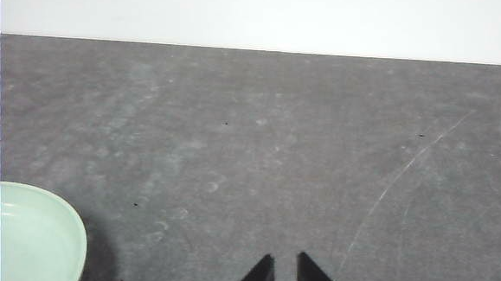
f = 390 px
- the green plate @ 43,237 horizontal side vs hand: left
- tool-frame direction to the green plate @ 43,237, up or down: down
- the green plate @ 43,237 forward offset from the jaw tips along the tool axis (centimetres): 14.0
